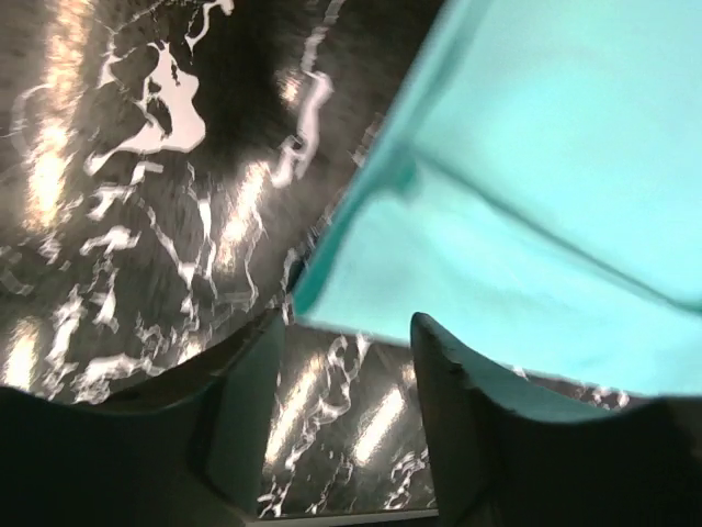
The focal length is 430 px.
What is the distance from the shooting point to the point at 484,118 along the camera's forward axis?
21.0 cm

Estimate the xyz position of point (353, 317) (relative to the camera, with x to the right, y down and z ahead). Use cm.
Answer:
(0.1, 3.0, 25.4)

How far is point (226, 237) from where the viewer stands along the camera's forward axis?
203 mm

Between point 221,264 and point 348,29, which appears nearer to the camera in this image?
point 348,29

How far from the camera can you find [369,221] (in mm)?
222

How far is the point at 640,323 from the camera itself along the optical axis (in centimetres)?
36.0

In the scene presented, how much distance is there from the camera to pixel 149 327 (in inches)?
8.54

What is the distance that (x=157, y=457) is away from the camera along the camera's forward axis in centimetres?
5.8

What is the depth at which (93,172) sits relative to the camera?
170mm

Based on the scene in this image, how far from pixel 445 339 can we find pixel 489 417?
0.156ft

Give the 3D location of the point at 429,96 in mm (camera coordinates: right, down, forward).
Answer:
(35, -79, 195)

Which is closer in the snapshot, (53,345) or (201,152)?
(201,152)

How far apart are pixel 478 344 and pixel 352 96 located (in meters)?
0.199

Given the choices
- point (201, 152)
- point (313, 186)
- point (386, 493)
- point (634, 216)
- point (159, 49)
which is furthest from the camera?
point (386, 493)

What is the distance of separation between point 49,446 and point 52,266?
6.90 inches

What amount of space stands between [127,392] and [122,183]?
0.125 meters

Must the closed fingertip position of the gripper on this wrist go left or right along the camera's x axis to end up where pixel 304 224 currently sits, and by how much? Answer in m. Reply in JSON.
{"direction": "left", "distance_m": 0.022}

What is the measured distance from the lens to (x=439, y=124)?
8.07 inches

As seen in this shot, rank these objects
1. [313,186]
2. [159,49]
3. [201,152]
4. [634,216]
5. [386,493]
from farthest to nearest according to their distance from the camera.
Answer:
[386,493] → [634,216] → [313,186] → [201,152] → [159,49]

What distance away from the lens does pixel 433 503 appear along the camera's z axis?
0.434 meters

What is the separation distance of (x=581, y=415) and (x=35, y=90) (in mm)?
190

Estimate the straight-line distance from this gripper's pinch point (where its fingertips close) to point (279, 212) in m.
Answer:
0.079

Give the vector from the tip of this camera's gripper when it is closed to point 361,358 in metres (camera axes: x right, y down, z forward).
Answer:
(0.008, 0.040, 0.130)

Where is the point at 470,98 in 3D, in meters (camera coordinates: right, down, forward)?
(0.056, -0.080, 0.202)

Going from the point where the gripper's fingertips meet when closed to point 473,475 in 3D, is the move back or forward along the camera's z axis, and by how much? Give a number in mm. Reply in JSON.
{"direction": "back", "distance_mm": 72}

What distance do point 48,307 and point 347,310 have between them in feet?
0.484

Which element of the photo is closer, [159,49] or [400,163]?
[159,49]
